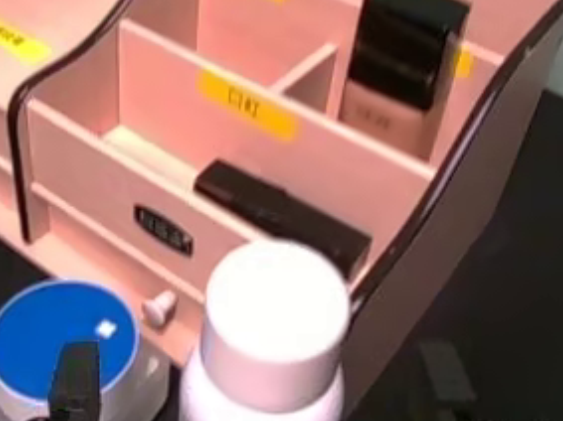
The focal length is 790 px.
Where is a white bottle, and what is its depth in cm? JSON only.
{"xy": [259, 396], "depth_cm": 18.4}
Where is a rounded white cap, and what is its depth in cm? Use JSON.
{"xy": [277, 306], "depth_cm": 18.4}
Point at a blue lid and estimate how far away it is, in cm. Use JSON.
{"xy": [56, 314], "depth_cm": 28.7}
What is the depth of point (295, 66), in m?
0.38
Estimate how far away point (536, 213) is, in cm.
42.5
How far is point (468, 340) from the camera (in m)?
0.35
